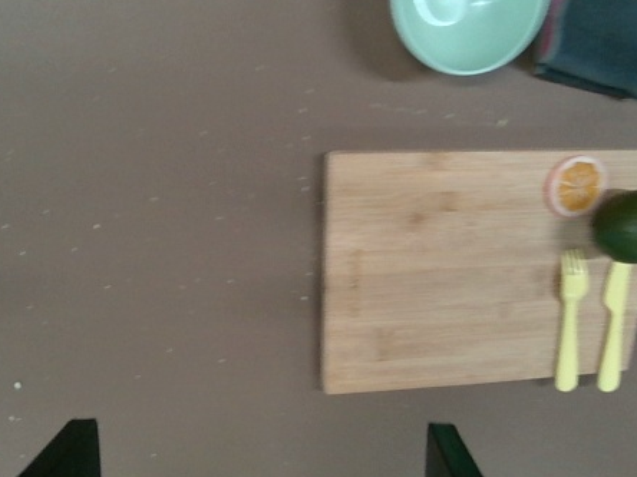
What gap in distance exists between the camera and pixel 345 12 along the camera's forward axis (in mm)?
455

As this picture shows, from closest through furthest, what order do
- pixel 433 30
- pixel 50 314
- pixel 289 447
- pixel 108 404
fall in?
pixel 433 30 → pixel 50 314 → pixel 108 404 → pixel 289 447

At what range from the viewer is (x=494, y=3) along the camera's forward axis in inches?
17.75

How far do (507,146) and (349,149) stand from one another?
0.484 feet

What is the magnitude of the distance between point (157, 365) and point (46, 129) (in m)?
0.236

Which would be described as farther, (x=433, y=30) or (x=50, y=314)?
(x=50, y=314)

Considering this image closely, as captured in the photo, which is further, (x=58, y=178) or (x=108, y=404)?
(x=108, y=404)

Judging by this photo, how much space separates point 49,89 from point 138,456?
36.0 centimetres

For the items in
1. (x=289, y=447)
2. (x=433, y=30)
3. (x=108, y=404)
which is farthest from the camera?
(x=289, y=447)

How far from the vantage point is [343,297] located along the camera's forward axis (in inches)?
20.29

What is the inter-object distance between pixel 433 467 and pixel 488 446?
529mm

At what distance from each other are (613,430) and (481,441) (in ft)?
0.519

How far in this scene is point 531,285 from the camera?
1.781 feet

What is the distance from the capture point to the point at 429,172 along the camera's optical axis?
1.615 feet

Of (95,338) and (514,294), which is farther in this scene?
(514,294)

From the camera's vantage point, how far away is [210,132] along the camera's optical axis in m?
0.467

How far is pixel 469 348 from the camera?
1.820ft

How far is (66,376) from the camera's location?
20.22 inches

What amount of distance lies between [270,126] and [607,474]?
1.847ft

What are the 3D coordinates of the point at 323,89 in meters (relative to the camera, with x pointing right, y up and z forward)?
(0.004, 0.127, 0.471)

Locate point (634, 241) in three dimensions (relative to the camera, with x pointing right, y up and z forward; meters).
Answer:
(0.275, -0.002, 0.486)

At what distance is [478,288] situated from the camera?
1.755ft

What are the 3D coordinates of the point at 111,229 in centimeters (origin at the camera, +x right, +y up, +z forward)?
(-18.1, 0.8, 47.8)
